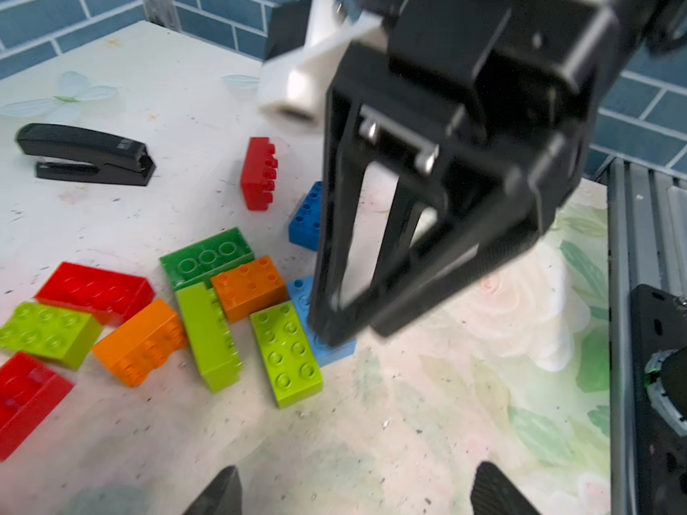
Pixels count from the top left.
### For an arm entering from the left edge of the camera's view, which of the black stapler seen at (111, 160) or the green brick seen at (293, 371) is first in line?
The black stapler

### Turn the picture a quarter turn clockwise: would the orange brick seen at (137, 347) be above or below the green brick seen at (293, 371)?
Above

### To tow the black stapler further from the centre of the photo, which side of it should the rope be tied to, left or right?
Left

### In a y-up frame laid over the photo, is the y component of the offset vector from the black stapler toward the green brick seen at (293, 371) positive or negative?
Negative

